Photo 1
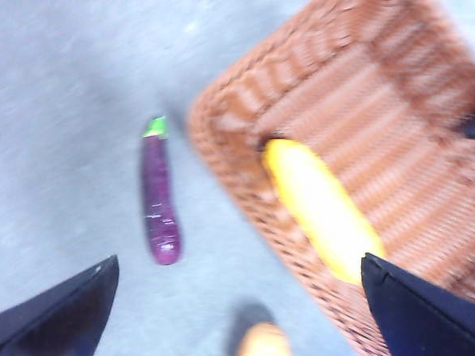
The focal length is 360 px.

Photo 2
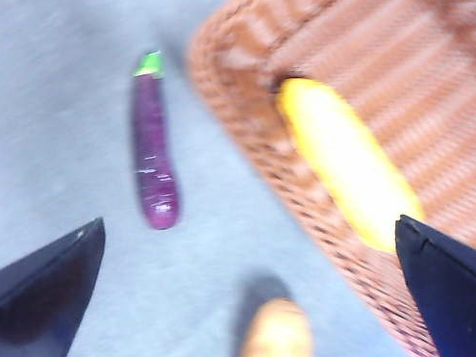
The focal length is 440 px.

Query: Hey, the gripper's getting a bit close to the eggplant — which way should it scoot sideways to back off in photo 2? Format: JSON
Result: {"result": "right"}
